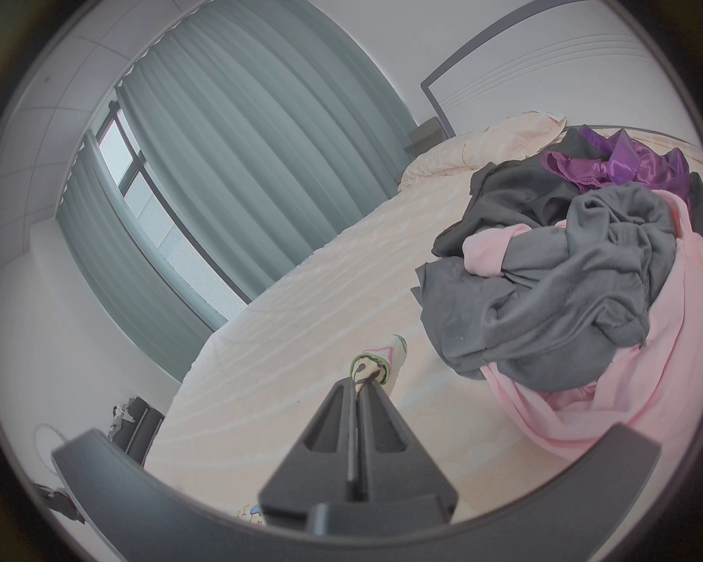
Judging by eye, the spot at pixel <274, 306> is 66 cm from the camera.
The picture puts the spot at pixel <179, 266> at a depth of 124 cm.
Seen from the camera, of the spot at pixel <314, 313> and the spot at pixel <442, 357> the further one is the spot at pixel <314, 313>.
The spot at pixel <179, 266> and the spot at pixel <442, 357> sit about 188 cm from each other.
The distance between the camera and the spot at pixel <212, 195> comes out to 104 cm.
